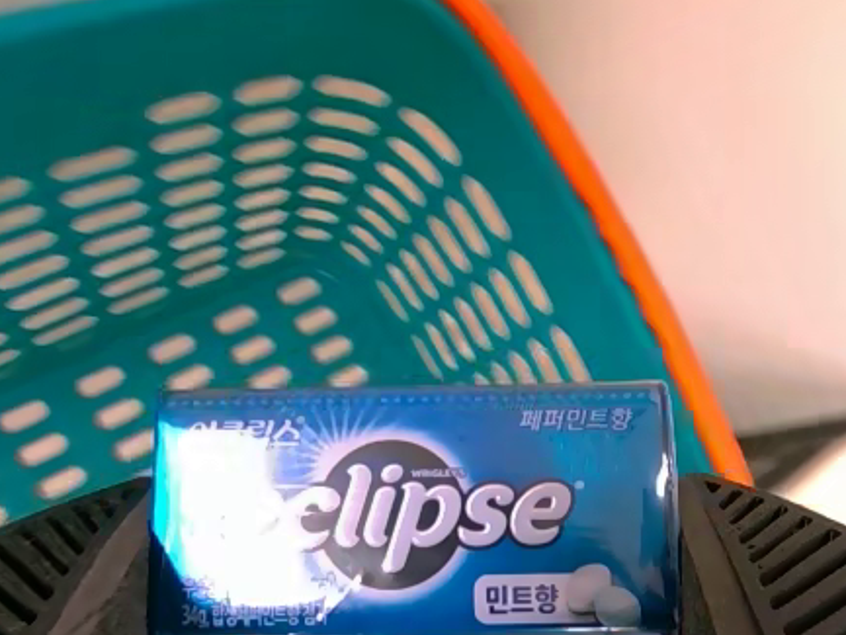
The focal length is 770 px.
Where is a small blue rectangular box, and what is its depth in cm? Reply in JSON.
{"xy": [438, 514], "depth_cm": 10.5}
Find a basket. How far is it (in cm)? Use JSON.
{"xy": [272, 178], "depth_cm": 31.1}
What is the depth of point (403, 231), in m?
0.346
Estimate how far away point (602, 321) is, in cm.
27.5
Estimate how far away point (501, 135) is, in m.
0.254
